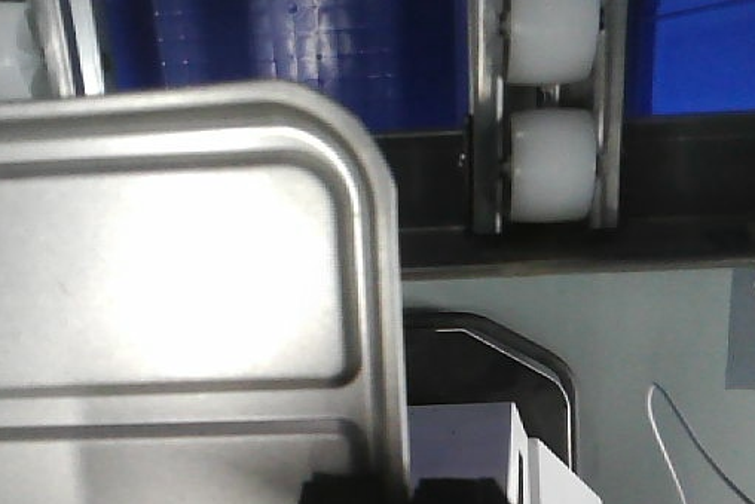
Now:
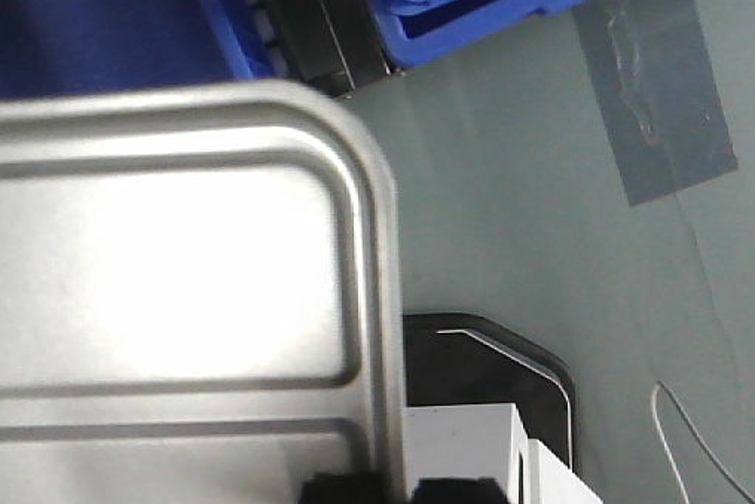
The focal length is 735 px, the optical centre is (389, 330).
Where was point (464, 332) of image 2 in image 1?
[464, 331]
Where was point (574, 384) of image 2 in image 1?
[572, 383]
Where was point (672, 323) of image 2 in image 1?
[670, 320]
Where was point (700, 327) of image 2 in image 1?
[699, 325]
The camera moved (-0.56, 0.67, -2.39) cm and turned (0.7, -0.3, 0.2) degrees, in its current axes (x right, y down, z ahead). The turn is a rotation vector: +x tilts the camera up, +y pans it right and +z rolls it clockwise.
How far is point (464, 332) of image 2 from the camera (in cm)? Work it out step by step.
Same point in image 1: (464, 331)
Lens distortion: small
With the camera's turn undone = (464, 331) rotated by (-0.7, 0.3, -0.2) degrees = (468, 340)
Disparity in y = 340 - 332 = 8 px, too small to triangulate
Estimated depth ≈ 97.2 cm
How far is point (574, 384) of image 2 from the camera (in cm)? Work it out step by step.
Same point in image 1: (572, 383)
Lens distortion: small
With the camera's turn undone = (572, 383) rotated by (-0.7, 0.3, -0.2) degrees = (576, 391)
Disparity in y = 391 - 384 = 7 px, too small to triangulate
Estimated depth ≈ 98.6 cm
